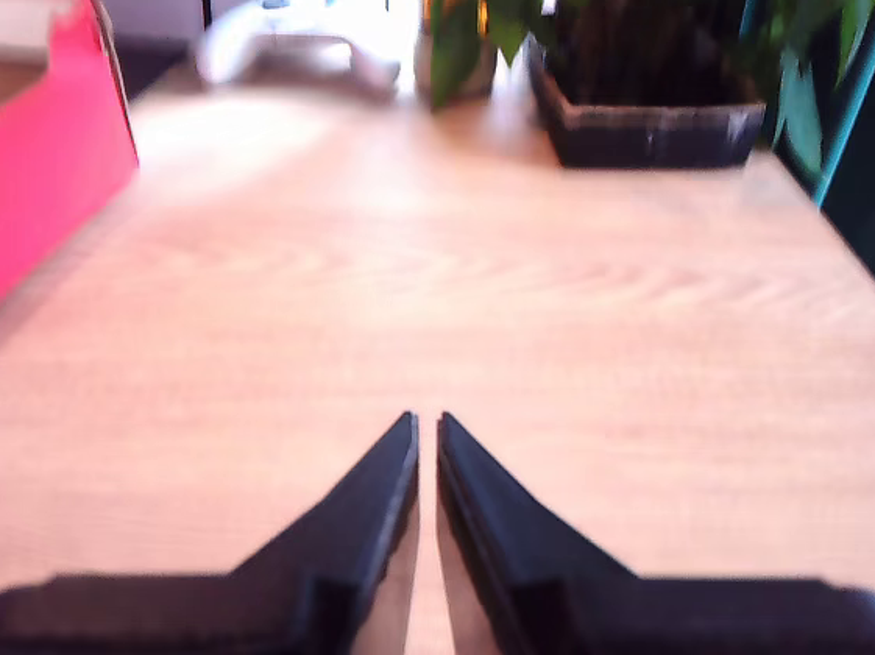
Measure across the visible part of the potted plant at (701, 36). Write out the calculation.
True span: about 25.5 cm
Edges: (434, 36), (860, 36)
Apparent span = 860 - 434 = 426 px
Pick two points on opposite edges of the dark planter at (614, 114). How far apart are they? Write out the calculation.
True span: about 13.5 cm
Edges: (537, 99), (753, 142)
Apparent span = sqrt((753 - 537)^2 + (142 - 99)^2) = 220 px
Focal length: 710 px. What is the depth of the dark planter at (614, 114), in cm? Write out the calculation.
Distance from the camera = focal length * true span / apparent span = 710 * 13.5 / 220 = 43.6 cm
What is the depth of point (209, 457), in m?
0.267
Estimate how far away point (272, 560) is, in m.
0.081
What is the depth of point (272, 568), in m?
0.078
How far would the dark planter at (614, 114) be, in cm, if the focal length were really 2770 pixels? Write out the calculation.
Distance from the camera = focal length * true span / apparent span = 2770 * 13.5 / 220 = 170.0 cm
